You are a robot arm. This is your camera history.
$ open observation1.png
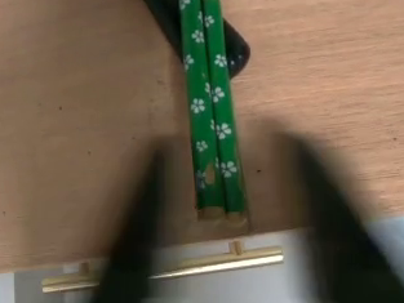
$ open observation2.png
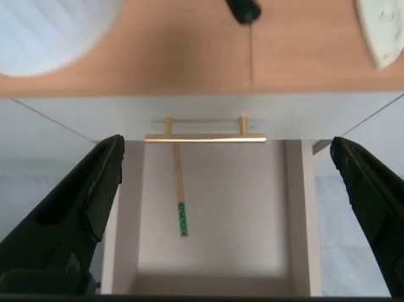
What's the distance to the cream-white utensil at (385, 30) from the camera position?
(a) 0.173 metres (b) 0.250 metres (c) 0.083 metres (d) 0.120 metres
(b) 0.250 metres
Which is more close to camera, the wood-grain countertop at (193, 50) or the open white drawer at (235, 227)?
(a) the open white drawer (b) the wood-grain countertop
(b) the wood-grain countertop
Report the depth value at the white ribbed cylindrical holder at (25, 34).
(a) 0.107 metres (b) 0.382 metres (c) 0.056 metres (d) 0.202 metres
(d) 0.202 metres
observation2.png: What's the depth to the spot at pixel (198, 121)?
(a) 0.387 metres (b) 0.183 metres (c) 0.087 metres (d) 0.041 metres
(a) 0.387 metres
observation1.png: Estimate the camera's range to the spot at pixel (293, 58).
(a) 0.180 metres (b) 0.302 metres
(a) 0.180 metres
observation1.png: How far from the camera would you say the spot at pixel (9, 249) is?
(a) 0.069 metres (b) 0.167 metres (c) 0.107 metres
(b) 0.167 metres
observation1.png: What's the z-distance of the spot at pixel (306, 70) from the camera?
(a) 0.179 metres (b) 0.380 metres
(a) 0.179 metres
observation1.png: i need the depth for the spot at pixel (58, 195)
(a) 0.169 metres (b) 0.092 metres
(a) 0.169 metres
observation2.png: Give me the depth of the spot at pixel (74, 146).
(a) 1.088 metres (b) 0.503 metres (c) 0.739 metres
(b) 0.503 metres
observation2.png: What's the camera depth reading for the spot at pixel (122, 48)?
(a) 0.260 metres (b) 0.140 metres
(a) 0.260 metres
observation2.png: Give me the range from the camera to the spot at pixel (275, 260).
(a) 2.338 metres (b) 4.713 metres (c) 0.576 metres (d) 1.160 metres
(c) 0.576 metres
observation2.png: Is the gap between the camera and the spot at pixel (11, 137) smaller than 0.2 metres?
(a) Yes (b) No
(b) No
